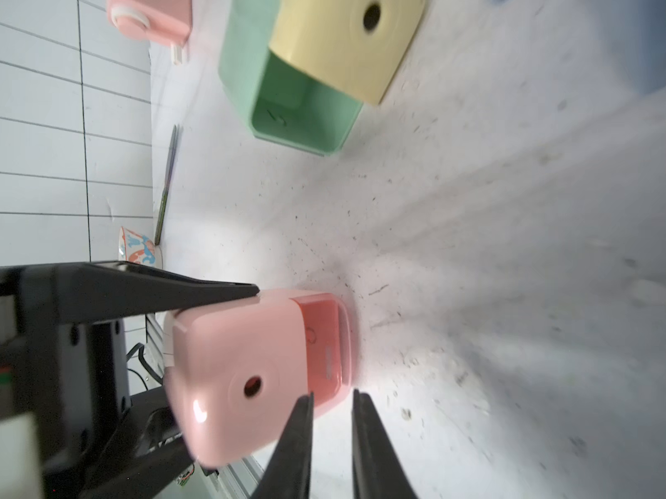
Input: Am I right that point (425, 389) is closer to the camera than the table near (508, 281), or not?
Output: no
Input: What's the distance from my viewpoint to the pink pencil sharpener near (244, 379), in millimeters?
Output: 113mm
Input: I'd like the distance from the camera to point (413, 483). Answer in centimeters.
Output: 12.9cm
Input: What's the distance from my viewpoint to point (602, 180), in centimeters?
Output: 7.9cm
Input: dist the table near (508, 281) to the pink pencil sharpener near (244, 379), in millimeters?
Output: 106mm
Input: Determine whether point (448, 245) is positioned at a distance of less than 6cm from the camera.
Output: no
